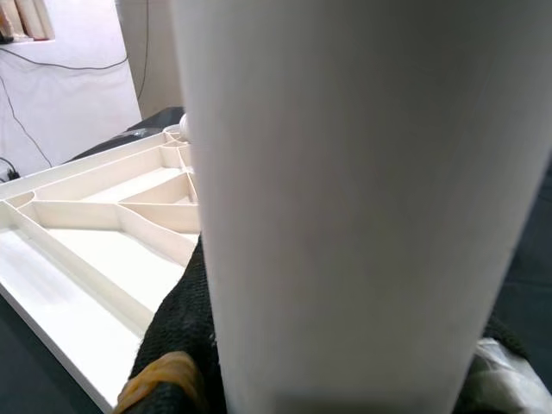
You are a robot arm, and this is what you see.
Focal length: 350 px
<question>Estimate depth: pixel column 81, row 310.
Options: 326 millimeters | 224 millimeters</question>
<answer>224 millimeters</answer>
<question>Could you estimate how far pixel column 182, row 239 is from the camera?
Options: 2320 millimeters | 1107 millimeters | 252 millimeters | 528 millimeters</question>
<answer>252 millimeters</answer>
<question>From the camera's point of view, how much farther is pixel column 182, row 155 than pixel column 20, row 308?
Options: 168 millimeters | 56 millimeters | 97 millimeters</question>
<answer>168 millimeters</answer>
<question>For this image, determine the depth of pixel column 532, row 166.
Options: 220 millimeters | 469 millimeters | 103 millimeters | 48 millimeters</question>
<answer>48 millimeters</answer>
<question>Pixel column 540, row 41 nearer to the lens than pixel column 39, row 222?
Options: Yes | No</question>
<answer>Yes</answer>
